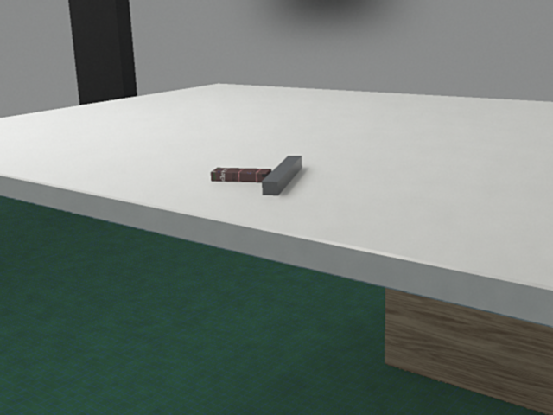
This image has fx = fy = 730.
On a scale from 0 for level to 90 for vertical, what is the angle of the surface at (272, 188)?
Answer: 90 deg
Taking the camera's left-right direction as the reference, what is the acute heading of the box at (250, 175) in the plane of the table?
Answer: 14 deg
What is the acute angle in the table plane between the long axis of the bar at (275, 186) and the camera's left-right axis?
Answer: 77 deg
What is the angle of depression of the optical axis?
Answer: 16 deg
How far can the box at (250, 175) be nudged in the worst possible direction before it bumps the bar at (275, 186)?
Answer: 7 millimeters
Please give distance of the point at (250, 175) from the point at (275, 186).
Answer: 66 millimeters
